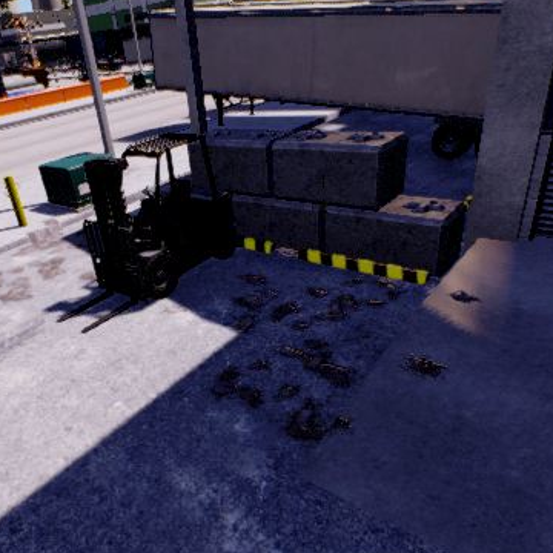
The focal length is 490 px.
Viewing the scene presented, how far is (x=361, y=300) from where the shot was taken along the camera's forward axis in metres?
7.45

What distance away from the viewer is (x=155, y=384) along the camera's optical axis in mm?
5795

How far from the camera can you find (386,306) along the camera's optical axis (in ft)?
23.8

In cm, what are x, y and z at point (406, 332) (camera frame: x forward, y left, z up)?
(600, -147, -69)

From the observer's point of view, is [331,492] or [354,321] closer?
[331,492]

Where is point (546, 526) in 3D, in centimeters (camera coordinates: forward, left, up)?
(396, -204, -194)

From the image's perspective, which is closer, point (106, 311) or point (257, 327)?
point (257, 327)

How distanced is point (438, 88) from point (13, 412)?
48.6 ft

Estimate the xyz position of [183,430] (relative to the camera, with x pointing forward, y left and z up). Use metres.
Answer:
(5.07, 1.01, -1.67)

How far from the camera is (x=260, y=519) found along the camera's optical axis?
4074 millimetres

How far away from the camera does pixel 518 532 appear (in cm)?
393

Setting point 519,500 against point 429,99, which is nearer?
point 519,500

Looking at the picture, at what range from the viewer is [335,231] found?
8659 millimetres

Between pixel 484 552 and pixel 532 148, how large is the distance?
5.55 metres

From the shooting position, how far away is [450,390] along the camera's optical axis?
17.0ft

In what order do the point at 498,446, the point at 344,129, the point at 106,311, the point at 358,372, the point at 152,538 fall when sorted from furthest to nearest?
the point at 344,129
the point at 106,311
the point at 358,372
the point at 498,446
the point at 152,538

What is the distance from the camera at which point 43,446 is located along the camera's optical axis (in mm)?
4879

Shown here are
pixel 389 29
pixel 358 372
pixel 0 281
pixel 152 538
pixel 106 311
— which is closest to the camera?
pixel 152 538

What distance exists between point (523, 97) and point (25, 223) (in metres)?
10.0

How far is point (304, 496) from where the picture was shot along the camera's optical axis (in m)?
4.29

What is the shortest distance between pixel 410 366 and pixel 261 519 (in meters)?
2.40

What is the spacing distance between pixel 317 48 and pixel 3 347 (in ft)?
47.8

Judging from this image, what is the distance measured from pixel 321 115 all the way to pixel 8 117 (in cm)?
2346
